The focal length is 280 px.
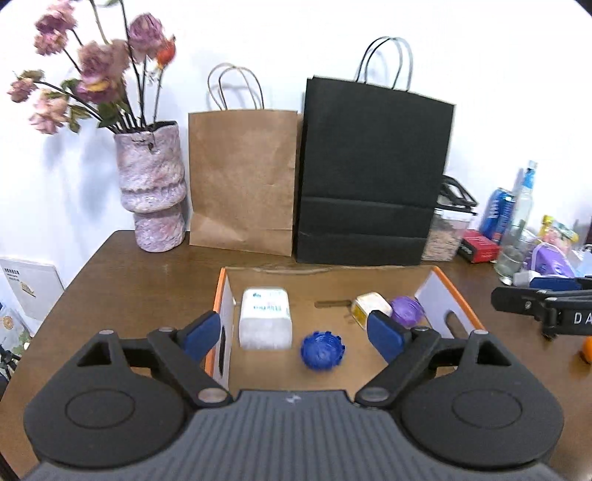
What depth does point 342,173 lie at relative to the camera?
1.430 ft

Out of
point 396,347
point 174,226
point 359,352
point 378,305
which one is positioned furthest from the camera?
point 174,226

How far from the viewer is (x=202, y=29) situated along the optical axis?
14.76 inches

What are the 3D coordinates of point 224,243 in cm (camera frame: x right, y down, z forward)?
(-13.5, -0.6, 52.6)

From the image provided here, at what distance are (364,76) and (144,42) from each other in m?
0.382

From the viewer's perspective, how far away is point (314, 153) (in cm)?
42.0

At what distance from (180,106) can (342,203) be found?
0.363m

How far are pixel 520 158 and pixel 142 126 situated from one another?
845 mm

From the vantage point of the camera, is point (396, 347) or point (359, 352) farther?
point (359, 352)

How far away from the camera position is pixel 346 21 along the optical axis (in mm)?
376

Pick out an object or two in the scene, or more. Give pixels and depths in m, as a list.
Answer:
- white pack [265, 318]: 0.330 m
- cardboard box [333, 273]: 0.391 m
- worktop [148, 273]: 0.445 m

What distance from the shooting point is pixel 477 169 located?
0.533m

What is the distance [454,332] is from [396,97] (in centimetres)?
36.6

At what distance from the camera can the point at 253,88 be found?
44.7cm

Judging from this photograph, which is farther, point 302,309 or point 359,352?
point 302,309

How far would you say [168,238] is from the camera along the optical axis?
50.0cm

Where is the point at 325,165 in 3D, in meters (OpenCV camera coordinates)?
(0.049, -0.130, 0.430)

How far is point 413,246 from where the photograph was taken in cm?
50.6
